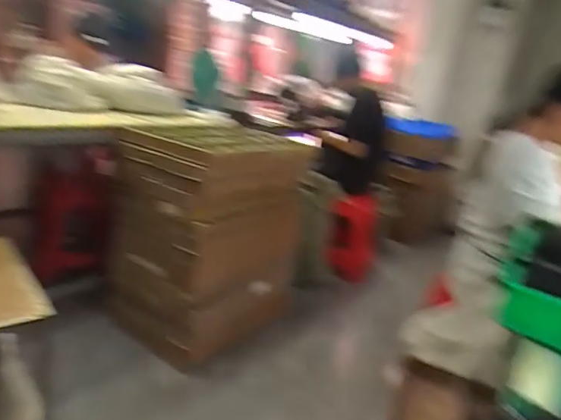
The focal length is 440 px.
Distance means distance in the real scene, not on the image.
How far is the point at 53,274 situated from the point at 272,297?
1030mm

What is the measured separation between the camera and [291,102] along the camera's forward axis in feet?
8.694

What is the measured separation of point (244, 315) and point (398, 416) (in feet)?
2.820

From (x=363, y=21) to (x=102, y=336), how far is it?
2217 millimetres

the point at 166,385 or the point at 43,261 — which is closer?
the point at 166,385

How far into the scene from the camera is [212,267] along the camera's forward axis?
1.528 meters

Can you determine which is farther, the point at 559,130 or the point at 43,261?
the point at 43,261

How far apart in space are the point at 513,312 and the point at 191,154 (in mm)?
1006

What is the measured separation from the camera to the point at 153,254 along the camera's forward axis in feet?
5.293

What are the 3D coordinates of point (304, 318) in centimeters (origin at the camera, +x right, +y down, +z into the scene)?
(11.8, 53.1, 216.8)

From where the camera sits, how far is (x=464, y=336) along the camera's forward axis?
1344 mm

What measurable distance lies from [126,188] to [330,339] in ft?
3.881

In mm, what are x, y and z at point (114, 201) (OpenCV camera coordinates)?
(-648, -34, 1735)

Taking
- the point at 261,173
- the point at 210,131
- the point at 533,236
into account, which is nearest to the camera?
the point at 533,236

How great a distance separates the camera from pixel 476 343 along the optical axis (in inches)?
51.44

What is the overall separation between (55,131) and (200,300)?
2.329 feet

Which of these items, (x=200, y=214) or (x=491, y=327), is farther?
(x=200, y=214)

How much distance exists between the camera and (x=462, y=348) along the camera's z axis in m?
1.341

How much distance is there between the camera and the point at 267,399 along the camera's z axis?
1.452 meters

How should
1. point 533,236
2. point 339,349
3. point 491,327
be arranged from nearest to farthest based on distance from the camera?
point 533,236, point 491,327, point 339,349

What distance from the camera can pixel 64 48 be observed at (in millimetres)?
2141

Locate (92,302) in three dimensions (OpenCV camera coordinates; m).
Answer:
(-0.757, 0.372, 1.796)

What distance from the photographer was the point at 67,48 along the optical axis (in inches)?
83.56
